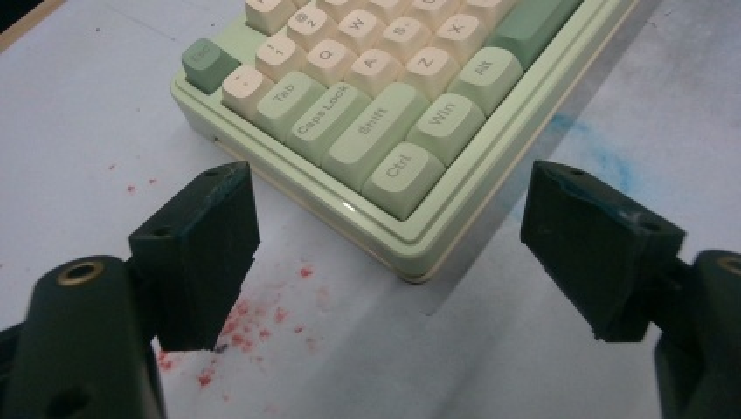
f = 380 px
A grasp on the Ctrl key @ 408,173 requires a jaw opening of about 2.2 cm.
